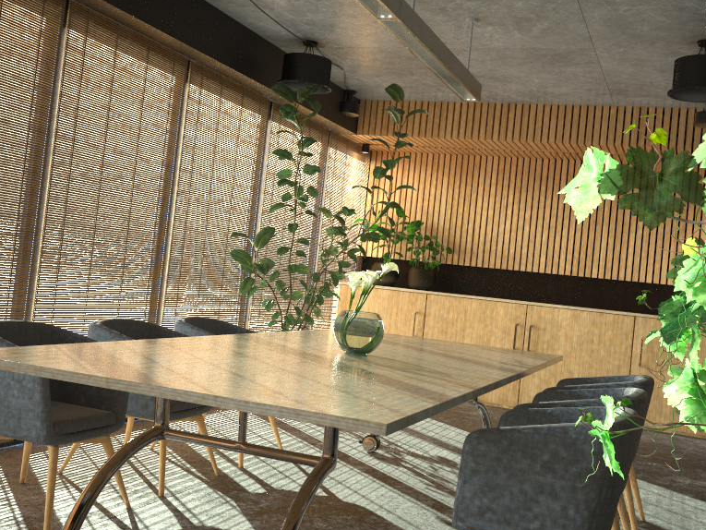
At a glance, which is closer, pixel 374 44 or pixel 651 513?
pixel 651 513

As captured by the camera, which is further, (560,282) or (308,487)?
(560,282)

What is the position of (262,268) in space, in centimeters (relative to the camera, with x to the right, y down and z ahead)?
(-84, 3, 773)

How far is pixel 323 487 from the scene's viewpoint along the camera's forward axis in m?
5.30

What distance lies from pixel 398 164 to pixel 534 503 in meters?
8.11

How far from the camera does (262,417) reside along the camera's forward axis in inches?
297

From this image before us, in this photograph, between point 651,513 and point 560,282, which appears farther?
point 560,282

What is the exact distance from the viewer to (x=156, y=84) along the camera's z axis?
6670 millimetres

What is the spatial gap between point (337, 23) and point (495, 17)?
4.62 ft

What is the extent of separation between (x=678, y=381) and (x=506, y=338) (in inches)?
323

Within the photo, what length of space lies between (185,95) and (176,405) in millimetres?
3126

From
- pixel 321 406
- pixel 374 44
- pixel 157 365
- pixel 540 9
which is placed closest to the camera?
pixel 321 406

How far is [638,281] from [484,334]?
2018 mm

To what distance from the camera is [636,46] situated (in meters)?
6.62

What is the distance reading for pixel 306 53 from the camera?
7408 mm

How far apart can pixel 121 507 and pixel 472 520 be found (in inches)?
86.4

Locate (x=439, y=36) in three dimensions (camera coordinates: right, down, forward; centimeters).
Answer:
(75, -197, 698)

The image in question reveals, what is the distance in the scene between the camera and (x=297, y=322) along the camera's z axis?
8857mm

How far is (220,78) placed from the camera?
7509mm

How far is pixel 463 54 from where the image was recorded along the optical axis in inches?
292

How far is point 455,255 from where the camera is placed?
1050cm

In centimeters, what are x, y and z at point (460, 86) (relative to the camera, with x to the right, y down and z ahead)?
(82, -136, 616)

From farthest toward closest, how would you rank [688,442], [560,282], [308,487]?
1. [560,282]
2. [688,442]
3. [308,487]
